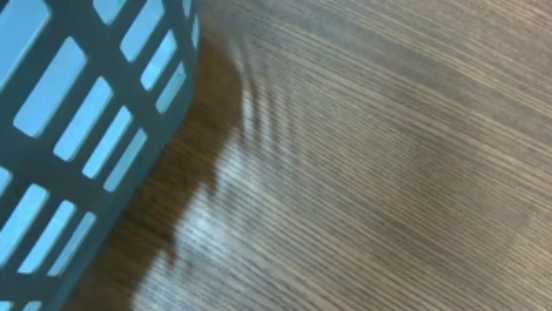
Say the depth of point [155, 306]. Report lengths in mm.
249 millimetres.
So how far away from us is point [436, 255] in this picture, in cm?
24.2 centimetres.
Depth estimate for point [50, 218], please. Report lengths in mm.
181 millimetres.
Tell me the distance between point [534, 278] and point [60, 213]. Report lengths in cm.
19.8 centimetres.
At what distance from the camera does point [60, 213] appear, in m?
0.186 metres.
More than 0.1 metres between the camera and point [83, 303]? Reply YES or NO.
YES.
